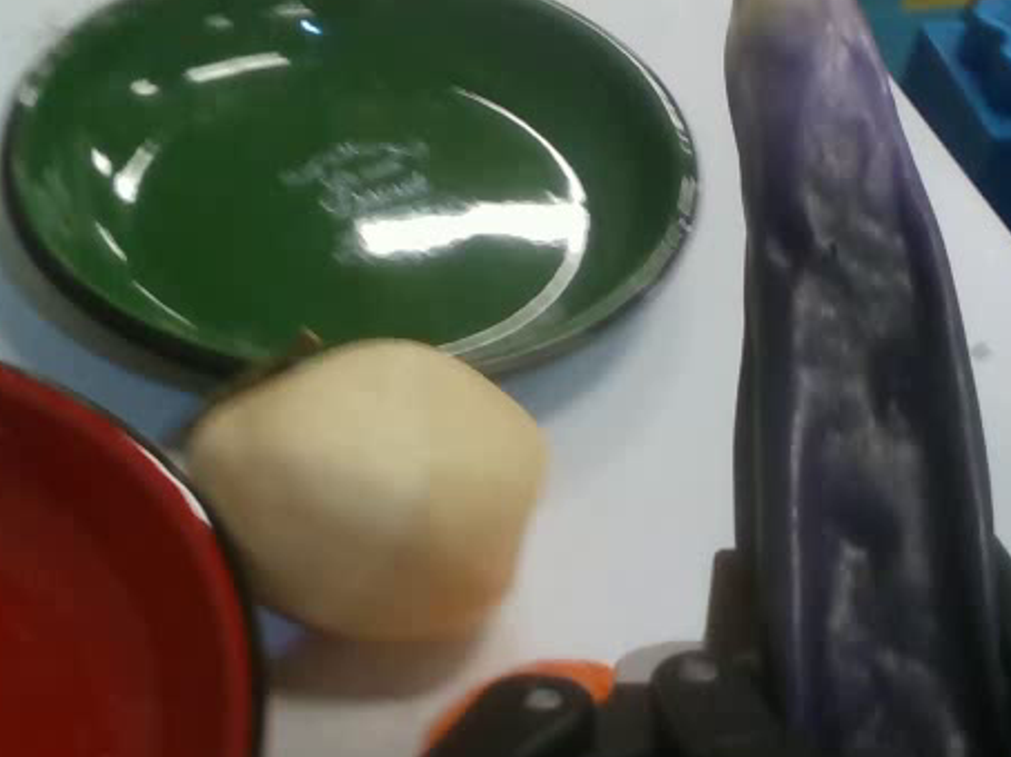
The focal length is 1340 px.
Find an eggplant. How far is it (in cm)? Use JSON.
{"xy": [858, 417], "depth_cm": 16.6}
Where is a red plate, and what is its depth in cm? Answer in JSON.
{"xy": [52, 684], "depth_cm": 33.1}
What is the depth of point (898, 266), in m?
0.174
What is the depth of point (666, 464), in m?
0.416
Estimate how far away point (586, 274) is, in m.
0.458
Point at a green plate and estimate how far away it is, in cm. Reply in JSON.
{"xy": [344, 159], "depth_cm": 48.2}
